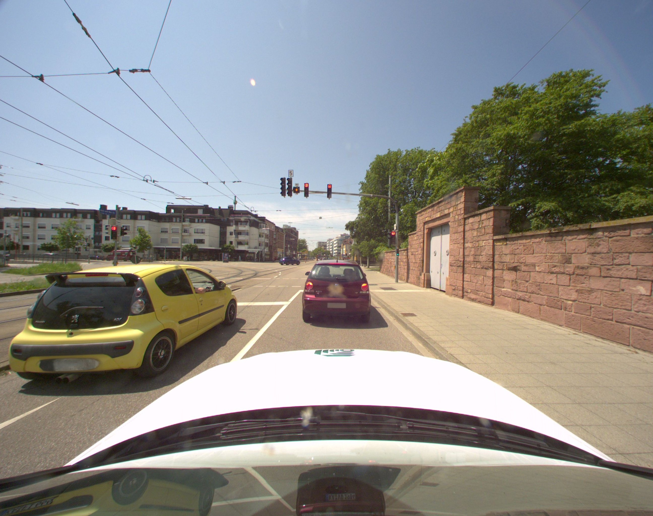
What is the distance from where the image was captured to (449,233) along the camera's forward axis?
978cm

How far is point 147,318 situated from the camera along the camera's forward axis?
3.11 m

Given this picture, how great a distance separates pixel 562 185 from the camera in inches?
502

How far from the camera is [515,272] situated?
20.2 ft

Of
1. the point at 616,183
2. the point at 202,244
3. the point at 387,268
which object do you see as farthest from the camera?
the point at 202,244

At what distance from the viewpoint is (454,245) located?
904 centimetres

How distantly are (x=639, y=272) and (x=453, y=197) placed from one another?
6.06m

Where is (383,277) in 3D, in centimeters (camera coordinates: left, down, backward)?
(-413, 159, -1918)

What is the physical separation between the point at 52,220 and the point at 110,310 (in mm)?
90573

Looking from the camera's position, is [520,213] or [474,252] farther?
[520,213]

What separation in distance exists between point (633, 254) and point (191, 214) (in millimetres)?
75748

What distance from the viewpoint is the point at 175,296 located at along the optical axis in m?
3.66

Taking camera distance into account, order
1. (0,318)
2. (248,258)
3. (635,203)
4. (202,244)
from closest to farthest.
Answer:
(0,318) < (635,203) < (202,244) < (248,258)

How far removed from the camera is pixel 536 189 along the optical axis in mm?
12608

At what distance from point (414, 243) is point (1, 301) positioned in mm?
16363

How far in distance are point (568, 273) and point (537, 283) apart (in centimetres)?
74

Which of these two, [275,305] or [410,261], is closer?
[275,305]

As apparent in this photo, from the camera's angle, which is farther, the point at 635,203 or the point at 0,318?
the point at 635,203

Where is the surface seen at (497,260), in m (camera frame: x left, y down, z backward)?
(-4.65, 0.12, -6.81)

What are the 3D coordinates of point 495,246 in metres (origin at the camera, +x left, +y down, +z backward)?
(-4.63, -0.29, -6.90)

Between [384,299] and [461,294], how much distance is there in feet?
8.72

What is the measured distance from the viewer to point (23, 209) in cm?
5586

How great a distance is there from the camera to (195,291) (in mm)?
4240
